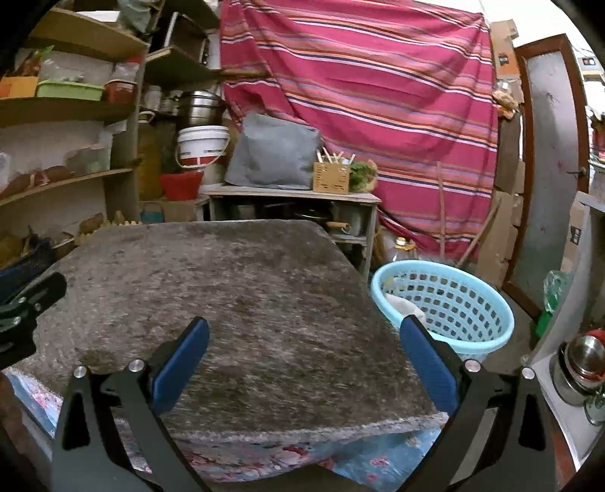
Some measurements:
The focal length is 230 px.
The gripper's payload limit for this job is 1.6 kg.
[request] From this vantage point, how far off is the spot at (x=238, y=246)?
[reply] 48.7 centimeters.
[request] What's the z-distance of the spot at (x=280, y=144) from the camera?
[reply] 96.7 centimeters.
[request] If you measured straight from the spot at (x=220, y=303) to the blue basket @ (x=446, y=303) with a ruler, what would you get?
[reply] 42.0 centimeters.
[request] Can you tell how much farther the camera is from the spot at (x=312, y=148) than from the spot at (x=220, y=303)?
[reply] 67.3 centimeters.
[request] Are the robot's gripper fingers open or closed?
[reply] Open
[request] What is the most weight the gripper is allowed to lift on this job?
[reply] The gripper may lift up to 1.6 kg on this job.
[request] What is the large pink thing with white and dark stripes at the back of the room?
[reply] A hanging striped cloth
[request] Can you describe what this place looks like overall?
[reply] It is a cluttered room with a large table covered in a worn, dark grey-brown cloth in front. Shelves full of containers and pots line the left side, and a pink striped fabric hangs across the back. A light blue plastic basket sits to the right of the table, and a door with a brown frame stands further back.
